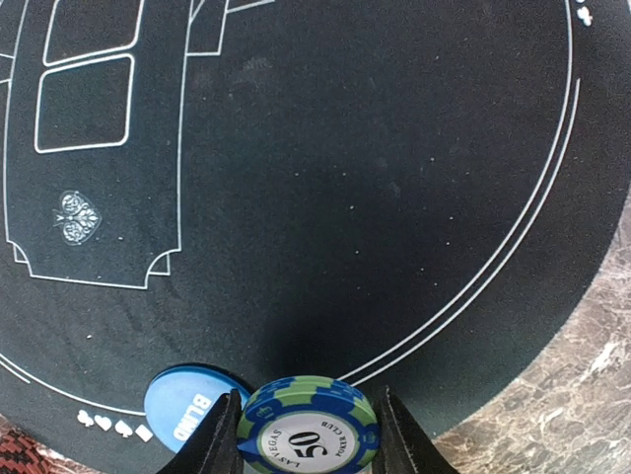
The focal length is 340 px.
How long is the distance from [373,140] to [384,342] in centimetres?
6.7

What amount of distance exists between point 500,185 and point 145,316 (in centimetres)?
13.3

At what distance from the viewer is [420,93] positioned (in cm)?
9.8

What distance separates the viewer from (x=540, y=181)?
0.335 ft

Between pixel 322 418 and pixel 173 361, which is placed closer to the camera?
pixel 322 418

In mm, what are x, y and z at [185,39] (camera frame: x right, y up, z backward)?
(-40, 66, -95)

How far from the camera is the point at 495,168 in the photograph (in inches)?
4.00

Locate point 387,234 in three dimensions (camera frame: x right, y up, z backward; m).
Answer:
(0.026, 0.001, -0.105)

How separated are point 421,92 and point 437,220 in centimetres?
4.2

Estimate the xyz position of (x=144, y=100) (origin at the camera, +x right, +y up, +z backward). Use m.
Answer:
(-0.054, 0.046, -0.098)

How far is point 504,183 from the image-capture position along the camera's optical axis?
0.102 metres

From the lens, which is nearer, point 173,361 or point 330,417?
point 330,417

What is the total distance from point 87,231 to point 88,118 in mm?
41

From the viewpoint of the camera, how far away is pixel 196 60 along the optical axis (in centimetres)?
9.6

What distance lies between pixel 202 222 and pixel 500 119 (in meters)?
0.107

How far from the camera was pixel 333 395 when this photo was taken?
0.258 feet

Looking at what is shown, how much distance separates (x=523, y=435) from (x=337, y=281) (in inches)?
5.05

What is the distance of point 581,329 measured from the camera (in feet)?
0.374

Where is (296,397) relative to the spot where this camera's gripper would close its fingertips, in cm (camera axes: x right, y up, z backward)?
(-0.3, 1.2, 1.6)

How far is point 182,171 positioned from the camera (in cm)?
10.2

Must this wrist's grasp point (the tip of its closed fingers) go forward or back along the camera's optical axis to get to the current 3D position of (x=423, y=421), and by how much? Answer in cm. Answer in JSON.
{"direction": "forward", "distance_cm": 2.3}

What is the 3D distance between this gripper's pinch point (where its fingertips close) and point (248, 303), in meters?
0.039

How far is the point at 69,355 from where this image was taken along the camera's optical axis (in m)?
0.113

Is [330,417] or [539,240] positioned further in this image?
[539,240]

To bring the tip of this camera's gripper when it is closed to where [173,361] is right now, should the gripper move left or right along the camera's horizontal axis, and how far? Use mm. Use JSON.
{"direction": "left", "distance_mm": 50}
